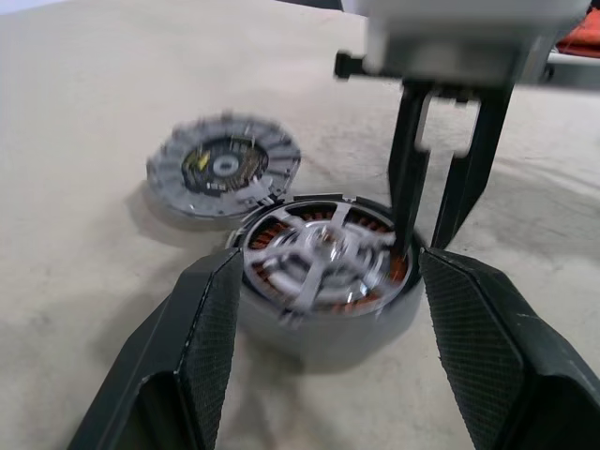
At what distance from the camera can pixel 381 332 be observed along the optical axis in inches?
6.21

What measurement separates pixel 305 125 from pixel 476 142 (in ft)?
0.624

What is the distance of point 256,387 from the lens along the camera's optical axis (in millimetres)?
149

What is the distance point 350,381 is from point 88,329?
0.383 feet

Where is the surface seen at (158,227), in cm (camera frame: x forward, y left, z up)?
(20.9, 8.1, 0.0)

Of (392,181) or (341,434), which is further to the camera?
(392,181)

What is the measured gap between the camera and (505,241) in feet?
0.724

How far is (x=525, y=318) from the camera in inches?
2.59

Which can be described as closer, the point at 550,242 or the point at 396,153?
the point at 396,153

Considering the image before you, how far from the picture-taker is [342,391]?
15.0 centimetres

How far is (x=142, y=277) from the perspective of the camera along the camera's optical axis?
18.4 cm

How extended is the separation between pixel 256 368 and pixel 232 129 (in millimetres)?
146

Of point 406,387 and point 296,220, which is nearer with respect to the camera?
point 406,387

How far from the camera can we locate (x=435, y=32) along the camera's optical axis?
0.355ft

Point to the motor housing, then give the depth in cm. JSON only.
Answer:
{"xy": [323, 280], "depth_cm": 15.6}

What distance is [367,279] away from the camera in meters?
0.158

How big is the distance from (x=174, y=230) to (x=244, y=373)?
9.4 centimetres

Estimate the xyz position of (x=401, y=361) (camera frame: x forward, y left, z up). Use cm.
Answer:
(15.9, -4.3, -5.8)
